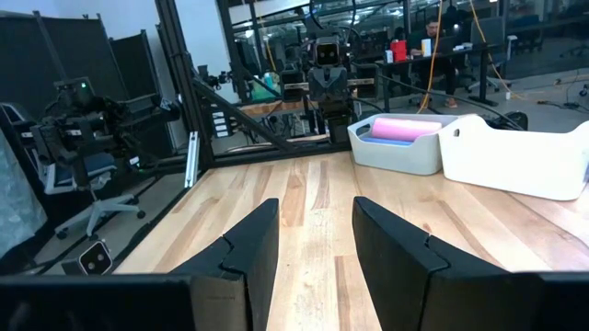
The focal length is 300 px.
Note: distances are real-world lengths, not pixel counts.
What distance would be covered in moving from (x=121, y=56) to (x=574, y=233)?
13.450 feet

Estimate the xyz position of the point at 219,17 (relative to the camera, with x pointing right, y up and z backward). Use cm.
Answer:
(-80.5, 160.4, -326.8)

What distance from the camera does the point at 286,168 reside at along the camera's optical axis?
718mm

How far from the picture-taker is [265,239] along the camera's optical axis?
0.08m

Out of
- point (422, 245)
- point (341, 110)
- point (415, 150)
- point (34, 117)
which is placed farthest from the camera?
point (34, 117)

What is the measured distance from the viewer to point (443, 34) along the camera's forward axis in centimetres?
407.2

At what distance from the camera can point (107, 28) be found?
134.69 inches

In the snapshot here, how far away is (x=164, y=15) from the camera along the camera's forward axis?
68.8 centimetres

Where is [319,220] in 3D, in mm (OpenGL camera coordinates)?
(42, -87, -472)

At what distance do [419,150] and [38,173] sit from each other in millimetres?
2919

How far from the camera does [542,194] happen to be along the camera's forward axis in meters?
0.42

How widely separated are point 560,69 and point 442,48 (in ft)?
6.10

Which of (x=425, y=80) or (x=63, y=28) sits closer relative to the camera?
(x=63, y=28)

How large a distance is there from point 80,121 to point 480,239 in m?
0.80

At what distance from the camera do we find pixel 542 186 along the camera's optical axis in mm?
415

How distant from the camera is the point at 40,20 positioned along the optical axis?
2.59 meters

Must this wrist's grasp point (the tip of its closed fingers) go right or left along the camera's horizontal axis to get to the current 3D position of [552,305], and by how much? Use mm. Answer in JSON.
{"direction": "right", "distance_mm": 21}

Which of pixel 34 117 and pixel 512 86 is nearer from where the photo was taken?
pixel 34 117

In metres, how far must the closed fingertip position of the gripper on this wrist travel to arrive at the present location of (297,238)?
0.33

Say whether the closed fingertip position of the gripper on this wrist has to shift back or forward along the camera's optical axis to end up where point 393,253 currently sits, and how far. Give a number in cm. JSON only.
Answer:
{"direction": "back", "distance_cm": 3.4}

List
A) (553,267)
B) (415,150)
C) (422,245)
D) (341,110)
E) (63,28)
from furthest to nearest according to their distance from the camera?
1. (63,28)
2. (341,110)
3. (415,150)
4. (553,267)
5. (422,245)

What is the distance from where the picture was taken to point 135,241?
0.50m

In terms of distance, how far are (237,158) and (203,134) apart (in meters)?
0.11

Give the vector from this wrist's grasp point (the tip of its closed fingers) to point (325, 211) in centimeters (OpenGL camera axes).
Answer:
(4.2, -5.8, -38.5)

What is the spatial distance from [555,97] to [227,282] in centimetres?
488.6

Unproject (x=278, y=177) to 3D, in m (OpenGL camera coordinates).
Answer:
(-0.033, -0.029, -0.668)

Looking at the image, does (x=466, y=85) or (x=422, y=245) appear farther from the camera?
(x=466, y=85)
